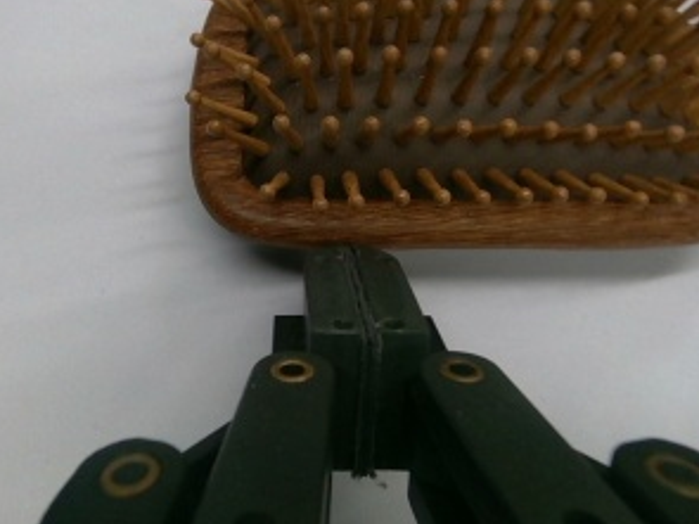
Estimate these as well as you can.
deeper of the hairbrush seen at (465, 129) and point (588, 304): Point (588, 304).
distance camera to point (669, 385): 118 millimeters.
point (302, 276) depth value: 118 millimeters.
